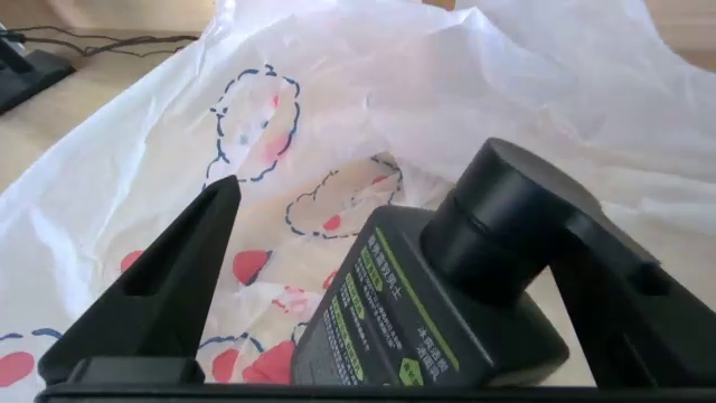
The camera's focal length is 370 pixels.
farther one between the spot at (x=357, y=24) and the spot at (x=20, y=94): spot at (x=20, y=94)
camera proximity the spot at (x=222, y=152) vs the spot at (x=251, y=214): spot at (x=222, y=152)
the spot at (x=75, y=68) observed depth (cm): 67
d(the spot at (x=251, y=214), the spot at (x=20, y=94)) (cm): 65
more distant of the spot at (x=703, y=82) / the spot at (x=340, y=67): spot at (x=340, y=67)
